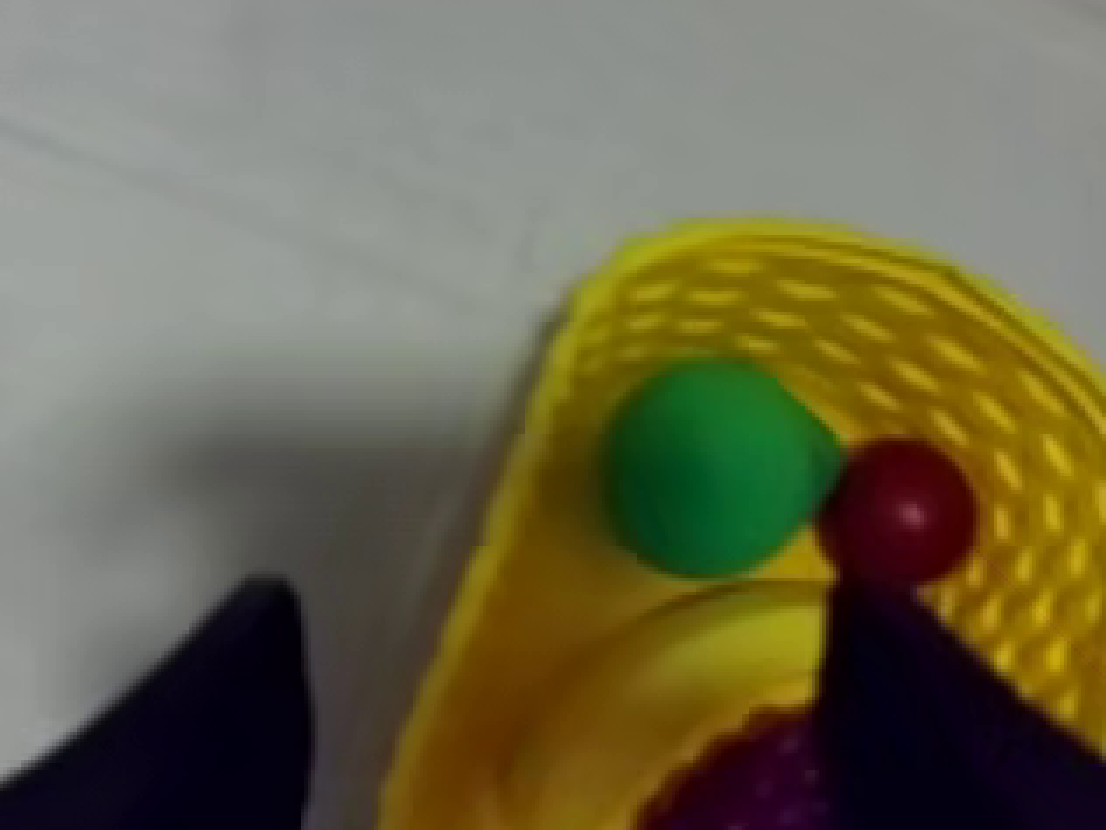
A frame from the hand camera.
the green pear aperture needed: 6.4cm.
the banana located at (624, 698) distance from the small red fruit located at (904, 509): 10.0cm.
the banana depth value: 39.1cm.
